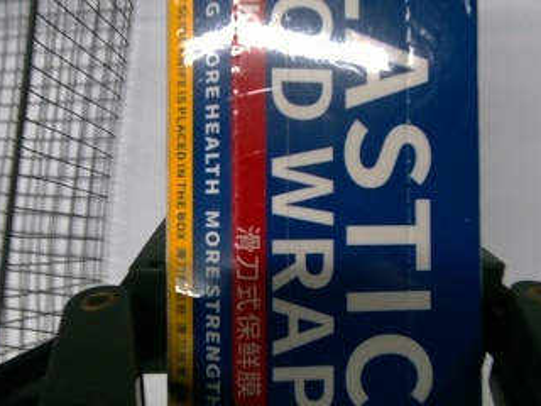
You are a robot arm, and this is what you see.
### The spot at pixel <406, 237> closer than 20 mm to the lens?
no

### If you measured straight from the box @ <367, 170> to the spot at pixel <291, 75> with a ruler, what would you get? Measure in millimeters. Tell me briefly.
Around 17 mm, point to point.

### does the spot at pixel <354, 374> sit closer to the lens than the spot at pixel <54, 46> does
yes

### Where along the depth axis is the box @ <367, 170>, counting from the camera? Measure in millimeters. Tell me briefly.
It's about 52 mm away.

